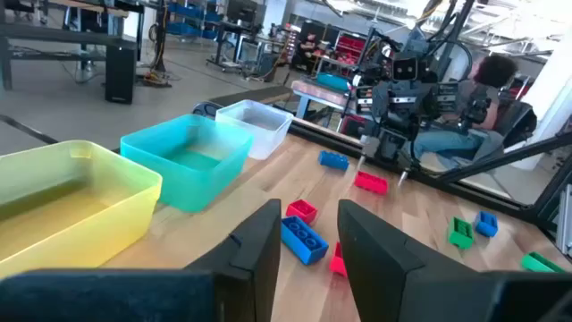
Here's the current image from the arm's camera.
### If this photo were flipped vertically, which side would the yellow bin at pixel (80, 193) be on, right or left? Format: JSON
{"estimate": "left"}

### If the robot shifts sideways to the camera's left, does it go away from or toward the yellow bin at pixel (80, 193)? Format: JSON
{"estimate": "toward"}

